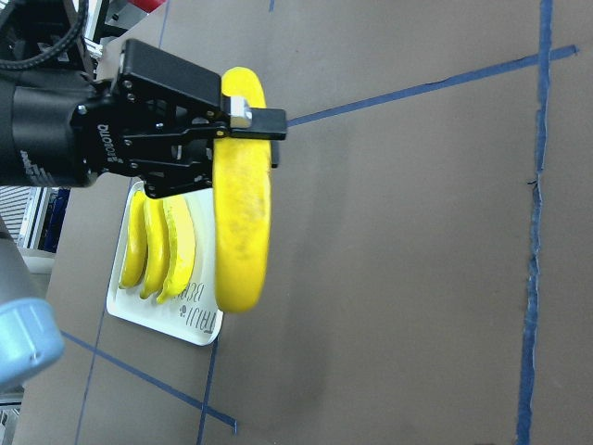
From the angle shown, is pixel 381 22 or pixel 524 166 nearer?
pixel 524 166

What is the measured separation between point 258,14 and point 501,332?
0.609m

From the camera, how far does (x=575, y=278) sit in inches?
12.47

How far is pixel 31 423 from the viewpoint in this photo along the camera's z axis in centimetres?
103.0

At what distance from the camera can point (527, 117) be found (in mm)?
366

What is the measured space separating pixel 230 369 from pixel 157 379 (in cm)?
18.9

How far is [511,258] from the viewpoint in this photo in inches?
13.81

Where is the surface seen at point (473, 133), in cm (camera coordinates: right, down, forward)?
(16.3, -8.2, 39.8)

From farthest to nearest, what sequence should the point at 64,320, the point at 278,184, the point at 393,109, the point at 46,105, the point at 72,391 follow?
the point at 64,320, the point at 72,391, the point at 278,184, the point at 393,109, the point at 46,105

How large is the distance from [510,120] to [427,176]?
0.086 meters

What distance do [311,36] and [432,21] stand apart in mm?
191

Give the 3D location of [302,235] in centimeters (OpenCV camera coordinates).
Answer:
(0.6, 1.8, 52.6)

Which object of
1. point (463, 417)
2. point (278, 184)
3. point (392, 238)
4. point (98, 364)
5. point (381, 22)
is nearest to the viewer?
point (463, 417)

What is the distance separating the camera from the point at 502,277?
35.3 centimetres

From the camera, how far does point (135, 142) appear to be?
0.924 ft

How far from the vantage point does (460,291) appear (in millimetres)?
375

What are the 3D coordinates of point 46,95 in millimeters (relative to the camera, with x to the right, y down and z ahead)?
(-154, -77, 262)

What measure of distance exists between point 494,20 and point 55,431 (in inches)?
42.76

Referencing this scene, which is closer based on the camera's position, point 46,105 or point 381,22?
point 46,105

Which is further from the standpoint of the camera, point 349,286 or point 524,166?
point 349,286

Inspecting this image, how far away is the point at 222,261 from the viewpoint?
0.959 ft

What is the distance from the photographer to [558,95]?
35.2cm

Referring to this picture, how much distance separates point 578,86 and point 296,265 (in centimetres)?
33.1
